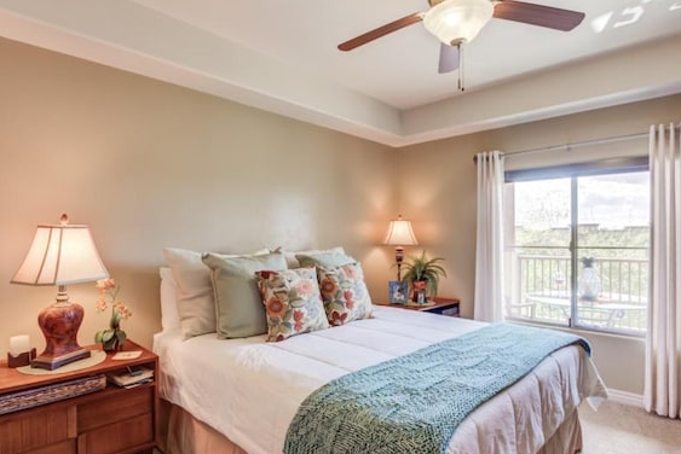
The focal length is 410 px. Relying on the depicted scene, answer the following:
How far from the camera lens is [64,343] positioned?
1983mm

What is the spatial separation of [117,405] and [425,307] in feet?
8.14

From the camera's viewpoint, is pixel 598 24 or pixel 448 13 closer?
pixel 448 13

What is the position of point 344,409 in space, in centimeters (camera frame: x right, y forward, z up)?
(1, 143, -65)

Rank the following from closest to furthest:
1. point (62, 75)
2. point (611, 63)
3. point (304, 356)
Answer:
1. point (304, 356)
2. point (62, 75)
3. point (611, 63)

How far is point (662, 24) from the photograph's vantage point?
248cm

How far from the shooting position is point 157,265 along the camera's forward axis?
2682 mm

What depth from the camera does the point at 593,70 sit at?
2.97 meters

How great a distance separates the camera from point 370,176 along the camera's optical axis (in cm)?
430

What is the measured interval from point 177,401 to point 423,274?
2.38m

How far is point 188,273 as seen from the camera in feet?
8.11

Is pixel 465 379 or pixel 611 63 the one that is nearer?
pixel 465 379

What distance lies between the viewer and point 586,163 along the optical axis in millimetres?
3327

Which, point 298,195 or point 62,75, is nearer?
point 62,75

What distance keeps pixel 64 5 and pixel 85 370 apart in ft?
5.86

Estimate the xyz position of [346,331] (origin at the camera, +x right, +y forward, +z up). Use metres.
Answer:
(0.04, 2.49, -0.64)

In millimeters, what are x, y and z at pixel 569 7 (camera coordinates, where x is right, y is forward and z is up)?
(1299, 2291, 1246)

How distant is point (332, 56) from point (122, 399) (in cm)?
250

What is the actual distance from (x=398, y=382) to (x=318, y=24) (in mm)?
2096

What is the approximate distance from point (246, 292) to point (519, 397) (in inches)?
59.8

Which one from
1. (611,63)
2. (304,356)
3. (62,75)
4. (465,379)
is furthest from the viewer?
(611,63)

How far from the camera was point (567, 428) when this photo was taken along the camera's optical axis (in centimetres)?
226

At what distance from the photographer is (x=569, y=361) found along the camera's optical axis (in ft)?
6.87
